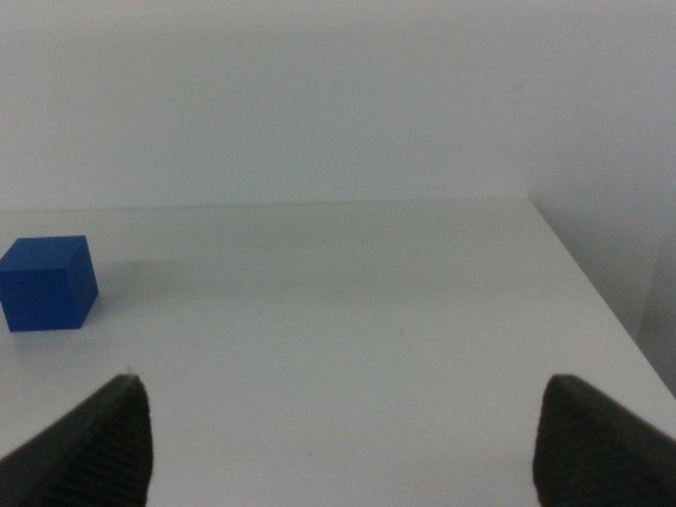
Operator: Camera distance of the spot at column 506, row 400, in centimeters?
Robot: 38.3
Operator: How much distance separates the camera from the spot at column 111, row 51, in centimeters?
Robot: 56.6
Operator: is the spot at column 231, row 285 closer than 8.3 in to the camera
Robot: nope
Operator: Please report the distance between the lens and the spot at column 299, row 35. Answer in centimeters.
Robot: 57.0
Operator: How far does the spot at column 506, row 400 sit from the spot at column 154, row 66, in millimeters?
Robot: 417
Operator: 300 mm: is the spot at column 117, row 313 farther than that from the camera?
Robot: yep
